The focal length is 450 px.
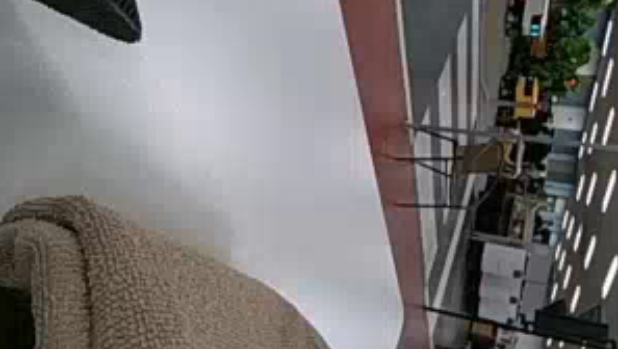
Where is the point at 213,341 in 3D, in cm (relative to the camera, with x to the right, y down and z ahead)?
(-3.9, 6.8, 18.7)

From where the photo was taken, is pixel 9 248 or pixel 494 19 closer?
pixel 9 248

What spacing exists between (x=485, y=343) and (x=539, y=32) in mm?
5396

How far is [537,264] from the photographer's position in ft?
27.892

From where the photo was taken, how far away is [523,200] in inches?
307.29

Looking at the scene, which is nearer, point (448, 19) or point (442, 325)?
point (448, 19)

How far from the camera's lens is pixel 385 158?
3.215m

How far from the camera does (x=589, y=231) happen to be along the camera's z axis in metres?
8.104

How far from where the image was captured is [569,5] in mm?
7903

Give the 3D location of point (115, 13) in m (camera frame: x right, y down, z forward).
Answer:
(-0.068, -0.057, 0.158)

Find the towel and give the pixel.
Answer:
(194, 327)

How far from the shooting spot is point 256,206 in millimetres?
322

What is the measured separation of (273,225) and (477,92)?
6229mm

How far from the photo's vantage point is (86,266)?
149mm

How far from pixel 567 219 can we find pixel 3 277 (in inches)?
394.15

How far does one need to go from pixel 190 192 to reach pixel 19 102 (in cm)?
10.5

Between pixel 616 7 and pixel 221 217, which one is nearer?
pixel 221 217

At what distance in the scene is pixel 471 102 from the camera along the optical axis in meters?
5.743
